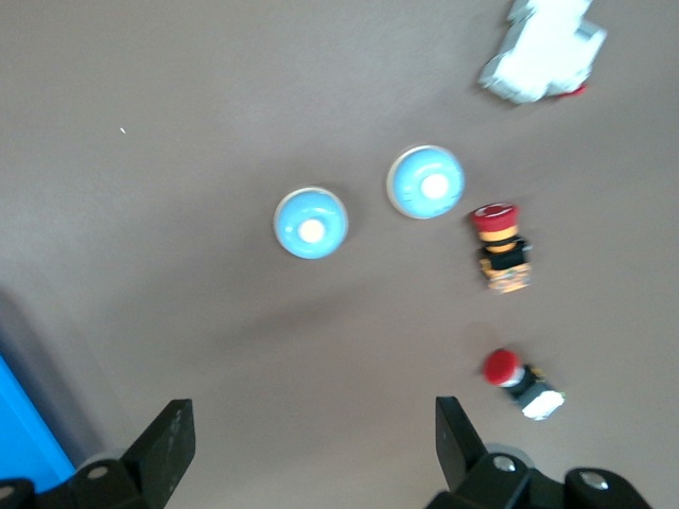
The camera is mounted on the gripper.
### Camera distance of the surface at 258,229? Reply in plain English.
I'd estimate 37.4 centimetres.

### Camera distance of the surface at 396,295? Reply in plain English.
I'd estimate 39.9 centimetres.

### Camera distance of the surface at 90,198? Reply in plain English.
I'd estimate 35.7 centimetres.

### Camera distance of the surface at 442,466? Reply in plain English.
I'd estimate 13.9 centimetres.

### Camera distance of the surface at 160,133? Reply in plain English.
I'd estimate 34.5 centimetres.

### Camera distance of the surface at 251,363? Reply in plain English.
I'd estimate 41.2 centimetres.

### What distance is the surface at 208,193 from the camera at? Reply in plain English.
I'd say 36.2 centimetres.

